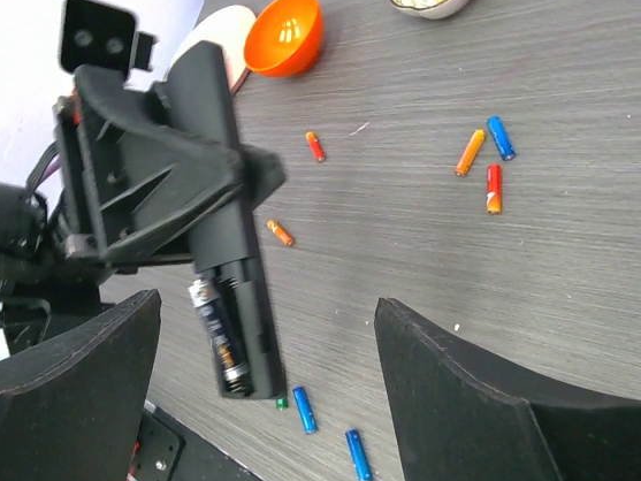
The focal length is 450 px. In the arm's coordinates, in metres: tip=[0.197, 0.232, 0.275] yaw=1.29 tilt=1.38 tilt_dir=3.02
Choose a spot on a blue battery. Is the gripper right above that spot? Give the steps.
Blue battery: pixel (496, 128)
Going straight down, the gripper lands at: (492, 394)
Gap right in the image ≈ 0.050 m
Gap up in the image ≈ 0.214 m
Image right, in the arm's axes = (cos(yaw), sin(yaw)) = (cos(1.29), sin(1.29)) = (0.277, 0.961)
Image up, in the arm's axes = (-sin(yaw), cos(yaw)) = (-0.961, 0.277)
Move = gap right * image right + gap up * image up = 0.050 * (0.277, 0.961) + 0.214 * (-0.961, 0.277) = (-0.192, 0.107) m
Goal = tip + move = (0.197, 0.232) + (-0.192, 0.107) = (0.005, 0.339) m
Distance to move = sqrt((-0.192)^2 + 0.107^2) = 0.220 m
Lined up (within 0.02 m)? 0.220 >= 0.02, so no
